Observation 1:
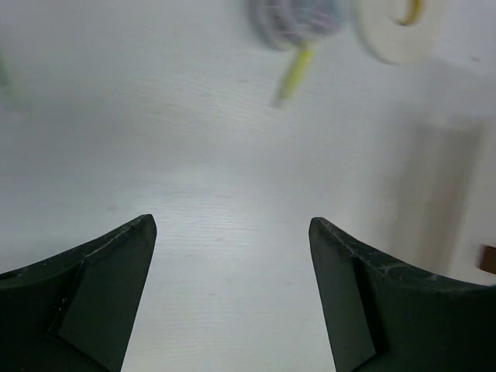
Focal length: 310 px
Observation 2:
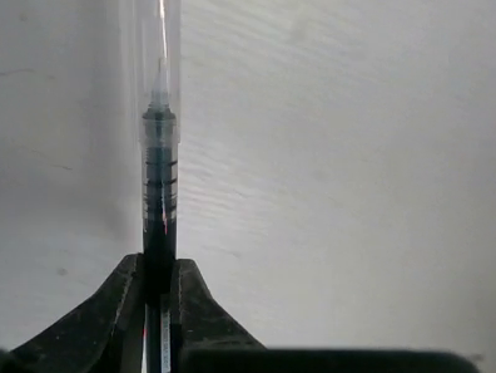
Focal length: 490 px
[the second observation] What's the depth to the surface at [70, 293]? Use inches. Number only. 6.7
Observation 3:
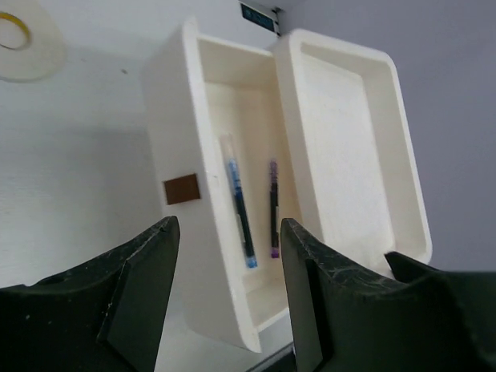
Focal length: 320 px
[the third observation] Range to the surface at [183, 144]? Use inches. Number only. 9.8
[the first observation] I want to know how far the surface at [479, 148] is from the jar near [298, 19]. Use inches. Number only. 12.2
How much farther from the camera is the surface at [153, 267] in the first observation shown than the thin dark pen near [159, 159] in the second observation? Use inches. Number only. 4.7
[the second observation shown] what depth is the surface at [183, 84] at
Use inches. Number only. 6.2
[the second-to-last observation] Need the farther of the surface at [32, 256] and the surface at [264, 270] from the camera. surface at [264, 270]
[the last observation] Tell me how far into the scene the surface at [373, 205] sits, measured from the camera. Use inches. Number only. 15.3
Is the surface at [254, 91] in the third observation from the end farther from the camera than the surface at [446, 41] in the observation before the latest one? Yes
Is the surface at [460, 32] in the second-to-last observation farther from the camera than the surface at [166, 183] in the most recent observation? No
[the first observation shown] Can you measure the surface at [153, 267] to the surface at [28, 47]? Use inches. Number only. 7.0
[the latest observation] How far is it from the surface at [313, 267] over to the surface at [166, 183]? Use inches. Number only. 7.4
